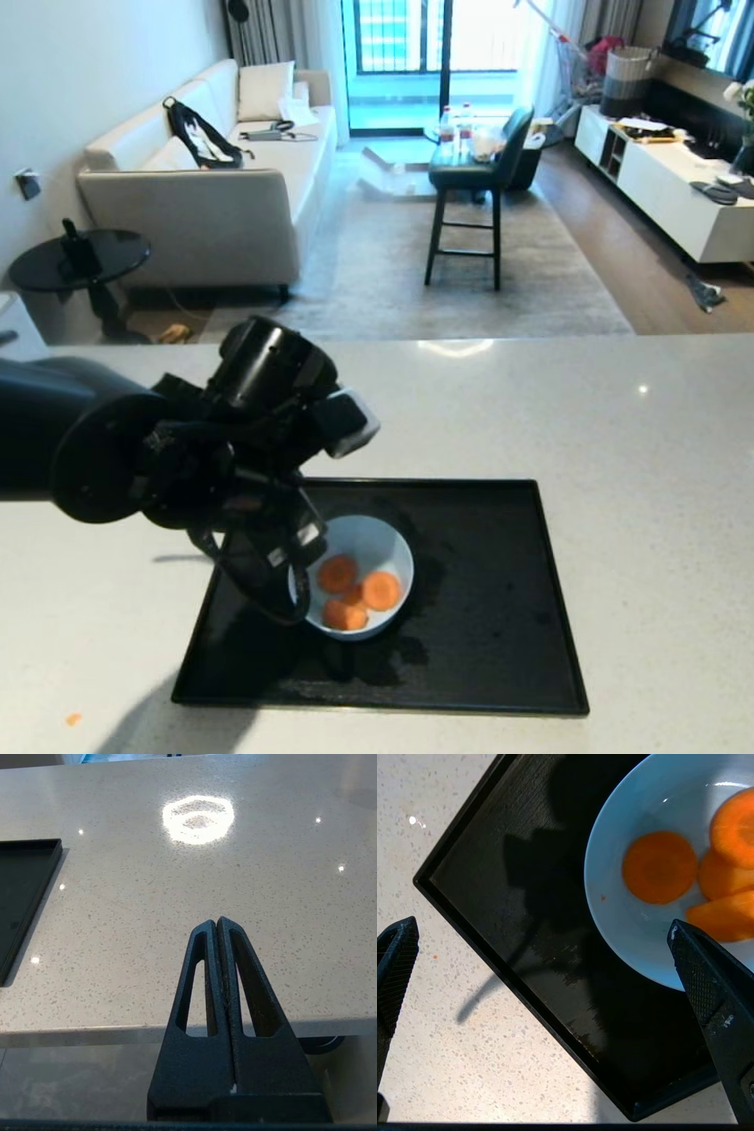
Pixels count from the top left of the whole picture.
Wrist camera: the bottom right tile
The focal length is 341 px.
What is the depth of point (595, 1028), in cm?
25.6
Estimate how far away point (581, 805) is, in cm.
21.9
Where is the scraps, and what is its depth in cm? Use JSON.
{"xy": [659, 867], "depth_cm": 18.6}
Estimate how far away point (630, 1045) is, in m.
0.247
